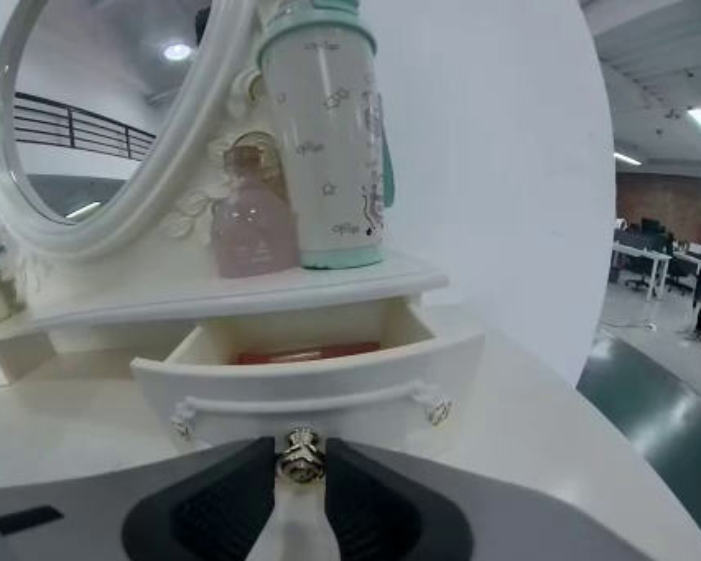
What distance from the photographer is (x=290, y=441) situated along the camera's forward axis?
3.76 inches

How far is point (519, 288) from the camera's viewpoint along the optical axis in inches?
12.67

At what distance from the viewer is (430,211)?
274 millimetres

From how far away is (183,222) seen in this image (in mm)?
236

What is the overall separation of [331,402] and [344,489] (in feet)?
0.121

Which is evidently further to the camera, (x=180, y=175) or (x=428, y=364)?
(x=180, y=175)

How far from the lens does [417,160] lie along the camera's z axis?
0.258 metres

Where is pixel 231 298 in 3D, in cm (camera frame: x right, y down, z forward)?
(-6.9, 0.9, 13.4)

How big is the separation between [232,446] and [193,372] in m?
0.038

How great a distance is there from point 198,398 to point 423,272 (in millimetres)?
145

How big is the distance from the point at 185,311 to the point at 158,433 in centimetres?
10.3

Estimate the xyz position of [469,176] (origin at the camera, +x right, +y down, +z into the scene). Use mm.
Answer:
(135, -118, 273)

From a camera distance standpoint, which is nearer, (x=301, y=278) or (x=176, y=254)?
(x=301, y=278)

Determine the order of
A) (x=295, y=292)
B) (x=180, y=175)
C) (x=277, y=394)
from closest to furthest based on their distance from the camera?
(x=277, y=394)
(x=295, y=292)
(x=180, y=175)

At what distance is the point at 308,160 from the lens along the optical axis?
0.153 meters

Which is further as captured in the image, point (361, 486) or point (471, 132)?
point (471, 132)

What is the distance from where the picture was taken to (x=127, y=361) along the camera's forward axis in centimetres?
21.7

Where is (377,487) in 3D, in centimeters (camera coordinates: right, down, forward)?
(1.1, 6.4, 6.3)

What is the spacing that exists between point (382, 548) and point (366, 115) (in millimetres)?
216

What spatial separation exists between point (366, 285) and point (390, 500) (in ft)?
0.346

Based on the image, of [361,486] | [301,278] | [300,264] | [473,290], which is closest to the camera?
[361,486]

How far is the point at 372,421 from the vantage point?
0.104 meters

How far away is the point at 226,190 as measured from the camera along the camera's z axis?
23.2cm
